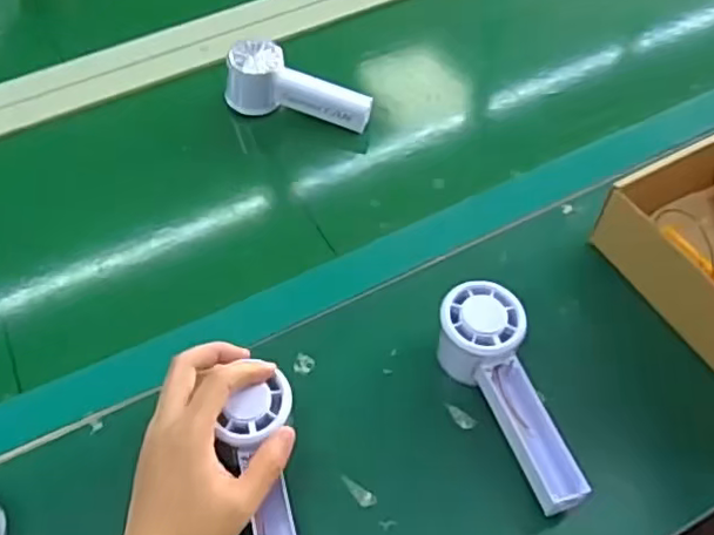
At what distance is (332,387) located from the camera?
0.561m

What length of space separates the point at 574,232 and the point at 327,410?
26.9 centimetres

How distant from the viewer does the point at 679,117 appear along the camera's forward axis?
0.740 meters

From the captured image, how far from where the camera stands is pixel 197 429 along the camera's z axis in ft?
1.394

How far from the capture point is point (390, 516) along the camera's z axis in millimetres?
485

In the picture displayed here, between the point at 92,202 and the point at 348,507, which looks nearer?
the point at 348,507

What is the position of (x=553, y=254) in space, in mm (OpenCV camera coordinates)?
(169, -14, 637)

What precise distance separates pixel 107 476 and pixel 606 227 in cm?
43.4

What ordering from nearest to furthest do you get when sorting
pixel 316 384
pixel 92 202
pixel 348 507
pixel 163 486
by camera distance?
pixel 163 486 < pixel 348 507 < pixel 316 384 < pixel 92 202

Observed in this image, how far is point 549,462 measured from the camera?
0.484 meters

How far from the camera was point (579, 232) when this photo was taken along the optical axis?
2.075 ft

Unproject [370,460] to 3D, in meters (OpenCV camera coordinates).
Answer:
(0.007, 0.133, 0.513)

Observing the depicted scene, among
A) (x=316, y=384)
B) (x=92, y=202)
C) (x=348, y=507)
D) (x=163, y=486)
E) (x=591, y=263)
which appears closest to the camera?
(x=163, y=486)

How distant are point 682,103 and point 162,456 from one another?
62.1 cm

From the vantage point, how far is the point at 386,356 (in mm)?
580

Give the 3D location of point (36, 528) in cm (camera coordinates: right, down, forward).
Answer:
(-22.1, 17.7, 48.4)

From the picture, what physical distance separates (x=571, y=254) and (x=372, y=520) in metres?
0.292

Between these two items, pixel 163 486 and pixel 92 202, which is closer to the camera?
pixel 163 486

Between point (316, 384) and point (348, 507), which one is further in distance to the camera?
point (316, 384)

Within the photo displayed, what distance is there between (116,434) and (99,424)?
0.015 meters

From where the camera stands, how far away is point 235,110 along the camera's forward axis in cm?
72.3

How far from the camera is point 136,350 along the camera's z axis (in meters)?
0.585

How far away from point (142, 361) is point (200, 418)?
0.182 m
